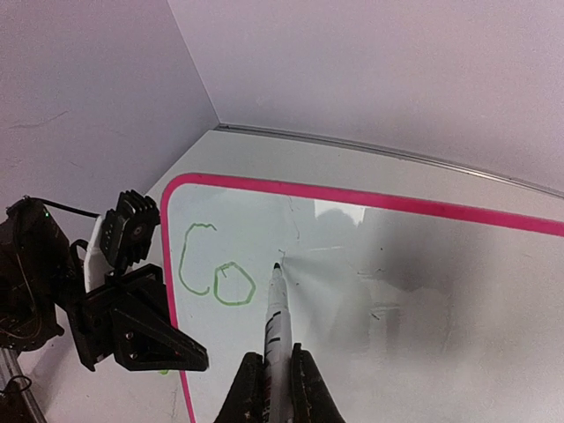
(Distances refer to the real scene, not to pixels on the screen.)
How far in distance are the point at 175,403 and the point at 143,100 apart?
0.580 m

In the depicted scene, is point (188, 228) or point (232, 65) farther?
point (232, 65)

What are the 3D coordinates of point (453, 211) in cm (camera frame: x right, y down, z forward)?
(7.5, -0.1, 11.3)

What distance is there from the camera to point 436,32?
331 millimetres

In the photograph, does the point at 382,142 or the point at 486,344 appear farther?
the point at 382,142

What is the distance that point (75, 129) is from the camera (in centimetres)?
47.9

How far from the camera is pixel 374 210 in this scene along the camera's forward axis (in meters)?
0.129

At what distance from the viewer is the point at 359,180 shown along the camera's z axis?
0.489m

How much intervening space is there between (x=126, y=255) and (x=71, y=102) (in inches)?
17.42

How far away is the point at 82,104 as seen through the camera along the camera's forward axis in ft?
1.562

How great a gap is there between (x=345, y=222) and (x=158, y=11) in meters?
0.671

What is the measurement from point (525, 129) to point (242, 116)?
0.617 metres

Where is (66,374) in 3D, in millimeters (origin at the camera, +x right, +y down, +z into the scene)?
(-349, 271, 373)

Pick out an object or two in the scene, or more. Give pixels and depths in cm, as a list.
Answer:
- slim white marker pen (275,317): 10.7 cm

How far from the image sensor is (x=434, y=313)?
0.123m

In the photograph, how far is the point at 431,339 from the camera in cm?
12.5

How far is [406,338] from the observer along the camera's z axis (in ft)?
0.430

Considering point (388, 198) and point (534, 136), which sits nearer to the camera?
point (388, 198)
